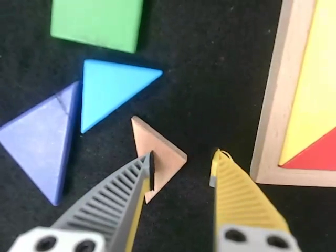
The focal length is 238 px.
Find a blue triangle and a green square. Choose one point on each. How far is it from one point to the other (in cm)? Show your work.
Blue triangle: pixel (110, 89), depth ≈ 10.4 cm
Green square: pixel (96, 23), depth ≈ 9.7 cm
Offset across the image ≈ 2.6 cm
Depth offset = 10.4 − 9.7 = 0.7 cm
Straight-line distance = √(offset across the image² + depth offset²) = √(2.6² + 0.7²) = 2.7 cm
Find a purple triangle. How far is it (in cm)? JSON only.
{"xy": [40, 142], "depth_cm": 11.0}
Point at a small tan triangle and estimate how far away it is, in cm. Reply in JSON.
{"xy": [157, 155], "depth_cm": 11.9}
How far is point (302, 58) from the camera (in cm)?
10.9
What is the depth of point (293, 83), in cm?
11.1
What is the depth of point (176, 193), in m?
0.131
